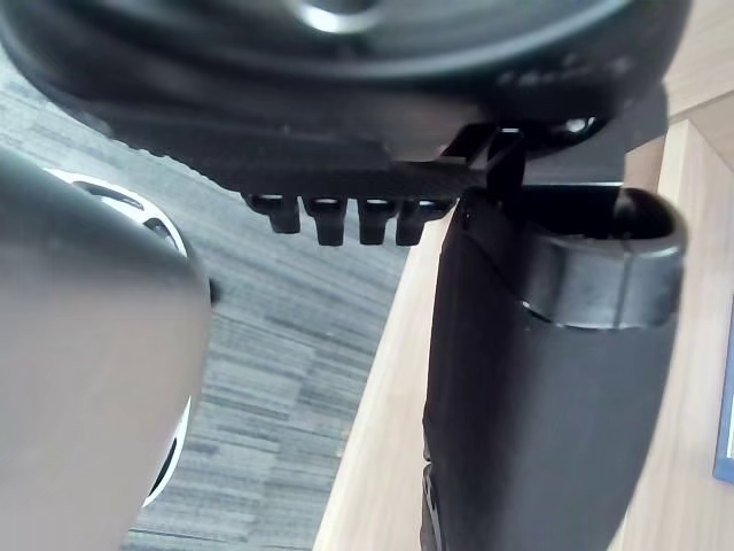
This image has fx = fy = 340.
Report the depth value at the spot at <52, 210>. A rough figure will do.

11 centimeters.

Please report the distance between the lens and the spot at <38, 140>. A rough figure will do.

47 centimeters.

Is the spot at <294, 496> nearer the camera than the spot at <390, 263>, or is it the reverse?

The spot at <294, 496>.

Tell me the distance from the camera to the spot at <384, 211>. A rough figure will do.

11 centimeters.

Check whether the distance from the camera to the spot at <343, 456> is below 100 centimeters. Answer yes or no.

Yes.

